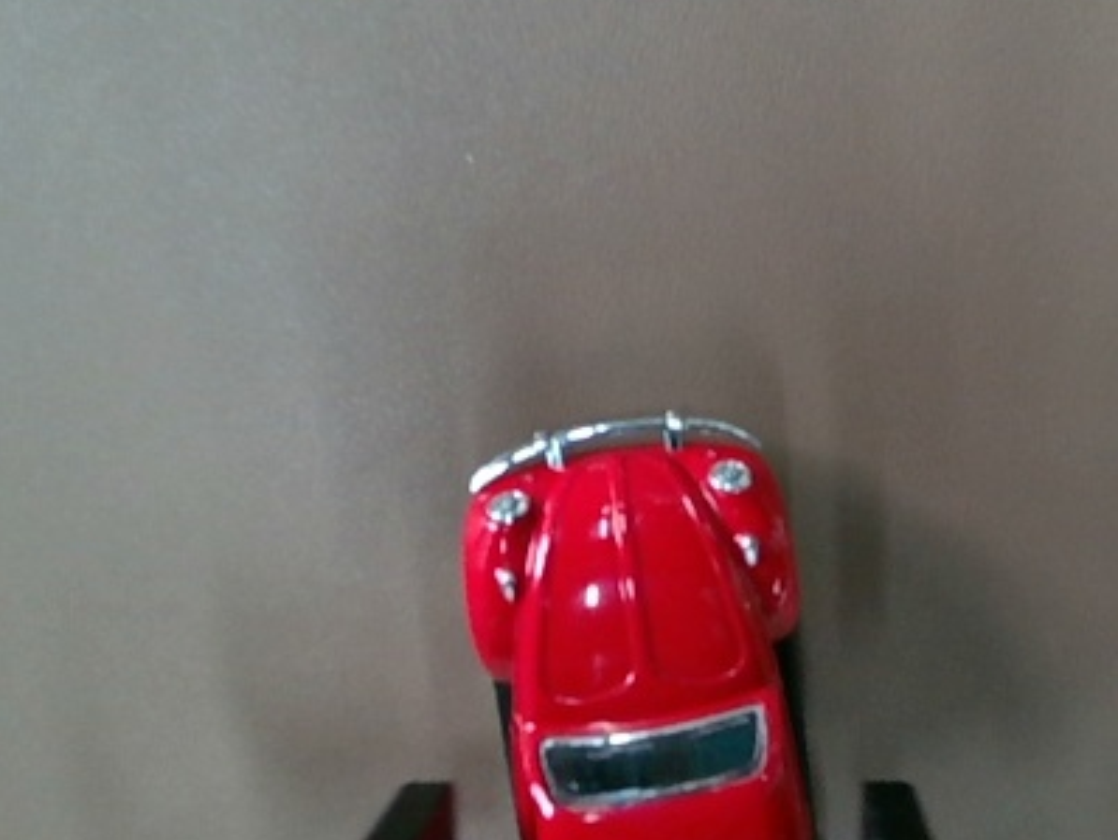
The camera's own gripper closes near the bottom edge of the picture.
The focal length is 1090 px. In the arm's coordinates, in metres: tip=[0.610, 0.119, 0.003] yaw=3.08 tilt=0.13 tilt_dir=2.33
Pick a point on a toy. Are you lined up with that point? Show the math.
Toy: pixel (650, 661)
Where the gripper would land: (656, 831)
Gap right in the image ≈ 0.000 m
Gap up in the image ≈ 0.036 m
Image right, in the arm's axes = (cos(yaw), sin(yaw)) = (cos(3.08), sin(3.08)) = (-0.998, 0.062)
Image up, in the arm's axes = (-sin(yaw), cos(yaw)) = (-0.062, -0.998)
Move = gap right * image right + gap up * image up = 0.000 * (-0.998, 0.062) + 0.036 * (-0.062, -0.998) = (-0.002, -0.036) m
New position = tip + move = (0.610, 0.119) + (-0.002, -0.036) = (0.608, 0.083) m
Length of the move = sqrt((-0.002)^2 + (-0.036)^2) = 0.036 m
Lined up (within 0.02 m)? 0.036 >= 0.02, so no
